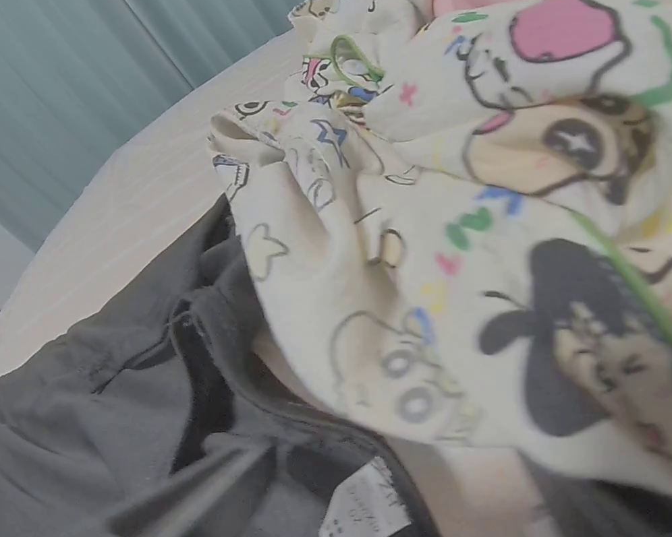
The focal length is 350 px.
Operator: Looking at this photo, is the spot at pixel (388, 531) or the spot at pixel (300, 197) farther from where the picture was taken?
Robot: spot at pixel (300, 197)
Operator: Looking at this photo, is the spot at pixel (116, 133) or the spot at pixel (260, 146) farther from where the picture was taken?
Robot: spot at pixel (116, 133)
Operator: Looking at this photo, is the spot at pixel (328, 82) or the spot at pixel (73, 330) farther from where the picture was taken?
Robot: spot at pixel (73, 330)
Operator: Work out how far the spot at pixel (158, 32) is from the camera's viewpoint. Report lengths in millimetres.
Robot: 1179
